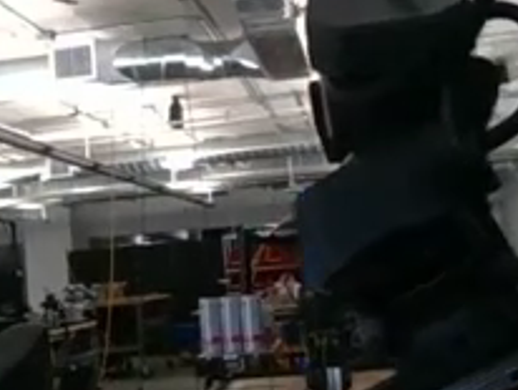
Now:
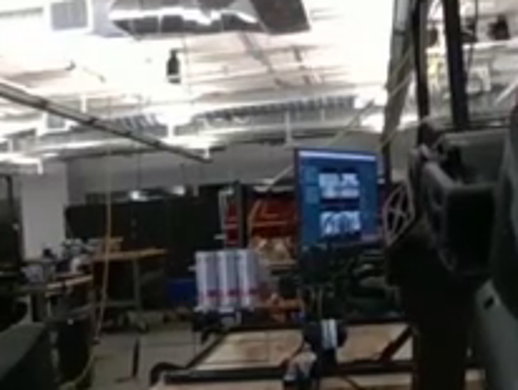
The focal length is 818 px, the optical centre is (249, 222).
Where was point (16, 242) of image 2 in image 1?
[19, 288]
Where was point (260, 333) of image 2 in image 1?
[264, 379]
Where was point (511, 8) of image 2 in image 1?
[510, 52]
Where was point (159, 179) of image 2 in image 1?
[163, 224]
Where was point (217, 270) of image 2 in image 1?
[221, 316]
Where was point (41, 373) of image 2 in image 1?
on the gripper
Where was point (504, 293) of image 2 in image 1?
moved
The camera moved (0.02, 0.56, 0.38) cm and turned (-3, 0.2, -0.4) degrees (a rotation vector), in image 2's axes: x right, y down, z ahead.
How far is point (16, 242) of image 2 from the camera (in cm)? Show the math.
Match in image 1: (19, 288)
Lens distortion: small
With the camera's turn undone = (19, 288) rotated by (3, -0.2, 0.4) degrees = (16, 243)
Parallax in y = 243 − 242 = 1 px, too small to triangulate
Depth by eye ≈ 537.6 cm
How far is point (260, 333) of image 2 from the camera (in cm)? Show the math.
Match in image 1: (264, 379)
Lens distortion: small
With the camera's turn undone = (264, 379) rotated by (3, -0.2, 0.4) degrees = (260, 335)
Parallax in y = 335 − 333 = 2 px, too small to triangulate
Depth by eye ≈ 237.8 cm
